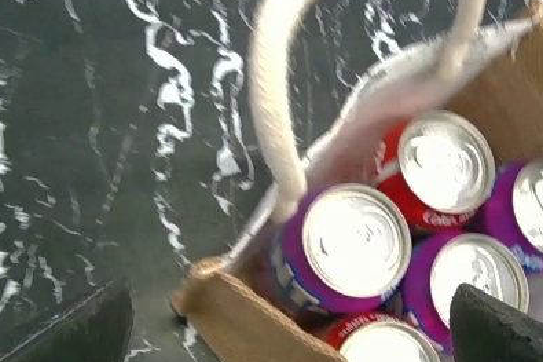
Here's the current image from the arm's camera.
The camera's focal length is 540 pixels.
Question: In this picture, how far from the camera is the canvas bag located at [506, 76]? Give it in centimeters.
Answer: 28.9 cm.

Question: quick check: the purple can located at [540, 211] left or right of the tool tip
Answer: Right.

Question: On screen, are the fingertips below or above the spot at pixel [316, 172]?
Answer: Below.

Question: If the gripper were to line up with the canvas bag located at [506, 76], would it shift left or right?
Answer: Right.

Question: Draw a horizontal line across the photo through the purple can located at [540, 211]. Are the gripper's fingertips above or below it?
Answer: Below.

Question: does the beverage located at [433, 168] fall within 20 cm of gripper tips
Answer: Yes.

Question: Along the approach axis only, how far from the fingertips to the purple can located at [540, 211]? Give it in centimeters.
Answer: 10.7 cm.

